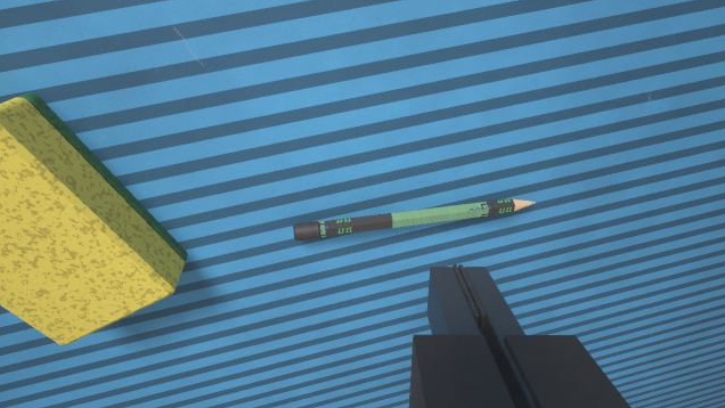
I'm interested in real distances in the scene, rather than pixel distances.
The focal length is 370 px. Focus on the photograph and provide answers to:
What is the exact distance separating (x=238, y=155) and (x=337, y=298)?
105 millimetres

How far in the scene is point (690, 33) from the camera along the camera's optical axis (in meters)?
0.179

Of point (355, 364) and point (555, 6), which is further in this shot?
point (355, 364)

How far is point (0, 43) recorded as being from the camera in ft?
0.435

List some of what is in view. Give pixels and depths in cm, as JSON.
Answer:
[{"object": "pencil", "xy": [406, 218], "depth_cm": 19.3}, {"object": "sponge", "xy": [72, 230], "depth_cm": 14.1}]

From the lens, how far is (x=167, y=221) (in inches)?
7.03

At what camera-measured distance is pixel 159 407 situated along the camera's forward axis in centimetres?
24.4

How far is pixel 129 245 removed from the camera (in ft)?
0.496

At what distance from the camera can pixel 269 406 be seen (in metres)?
0.265

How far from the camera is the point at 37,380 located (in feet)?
0.701

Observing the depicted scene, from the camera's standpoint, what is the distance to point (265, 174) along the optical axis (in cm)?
17.6

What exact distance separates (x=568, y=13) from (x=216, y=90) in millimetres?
158

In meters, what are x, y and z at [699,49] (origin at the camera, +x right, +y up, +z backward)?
(0.169, 0.078, -0.184)

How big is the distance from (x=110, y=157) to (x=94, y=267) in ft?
0.153

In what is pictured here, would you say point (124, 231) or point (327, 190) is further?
point (327, 190)

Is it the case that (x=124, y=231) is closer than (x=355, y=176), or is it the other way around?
(x=124, y=231)

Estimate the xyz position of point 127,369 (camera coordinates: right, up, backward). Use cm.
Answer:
(-14.2, -10.0, -22.2)

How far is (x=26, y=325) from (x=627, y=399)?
1.592 feet
